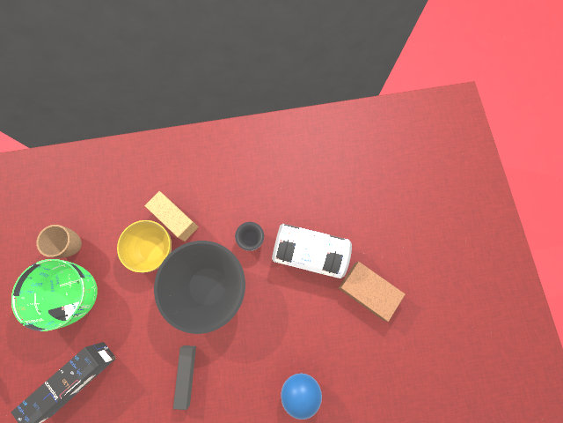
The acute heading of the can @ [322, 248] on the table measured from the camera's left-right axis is 14 degrees.
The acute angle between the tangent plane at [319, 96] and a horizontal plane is 90 degrees.
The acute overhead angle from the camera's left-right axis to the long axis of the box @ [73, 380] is 43 degrees.
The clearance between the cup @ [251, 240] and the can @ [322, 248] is 2.1 cm.
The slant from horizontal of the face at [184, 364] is 0 degrees.
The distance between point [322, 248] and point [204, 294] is 21.7 cm.
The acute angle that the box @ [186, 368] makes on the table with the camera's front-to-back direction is 0 degrees.
